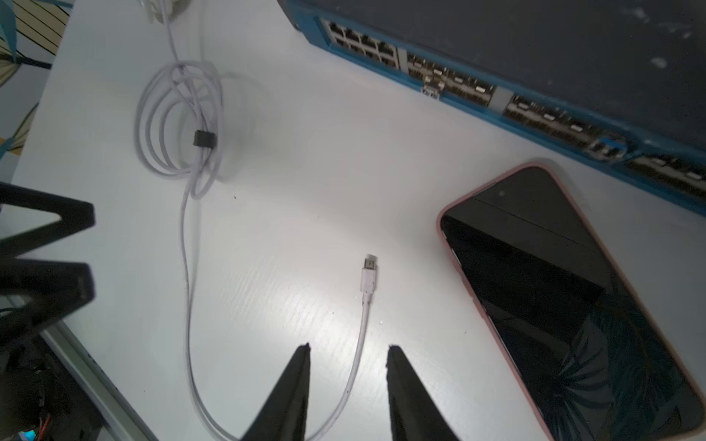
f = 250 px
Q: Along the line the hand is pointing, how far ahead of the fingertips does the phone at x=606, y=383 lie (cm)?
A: 2.3
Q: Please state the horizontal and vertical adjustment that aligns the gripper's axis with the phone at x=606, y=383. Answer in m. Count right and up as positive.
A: (0.143, -0.050)
